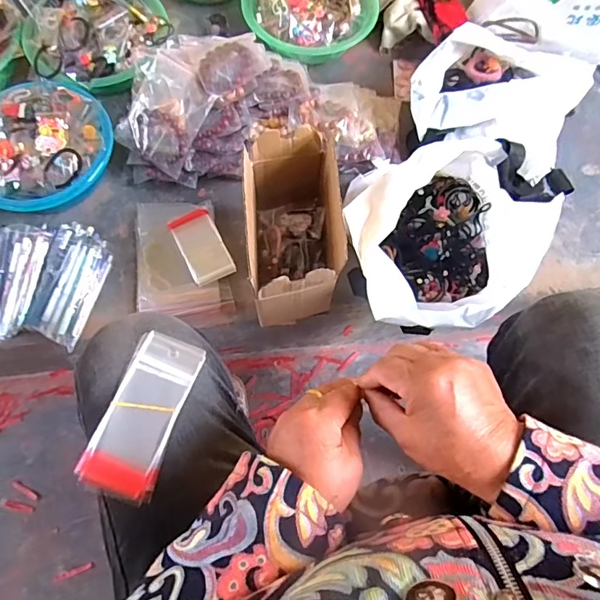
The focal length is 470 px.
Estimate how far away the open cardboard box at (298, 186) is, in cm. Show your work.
Edge pixels: (275, 129), (292, 324)
Physical span ≈ 27.0 cm
Span in pixels = √((292 − 275)² + (324 − 129)²) = 196 px
Distance from the camera = focal length × physical span / span in pixels = 470 × 27.0 / 196 = 64.7 cm
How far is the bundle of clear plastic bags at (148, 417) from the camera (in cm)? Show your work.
Edge pixels: (172, 337), (109, 494)
Physical span ≈ 13.6 cm
Span in pixels = √((172 − 109)² + (494 − 337)²) = 169 px
Distance from the camera = focal length × physical span / span in pixels = 470 × 13.6 / 169 = 37.8 cm
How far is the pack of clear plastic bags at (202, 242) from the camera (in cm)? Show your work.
Edge pixels: (186, 213), (218, 280)
Physical span ≈ 11.6 cm
Span in pixels = √((218 − 186)² + (280 − 213)²) = 74 px
Distance from the camera = focal length × physical span / span in pixels = 470 × 11.6 / 74 = 73.7 cm
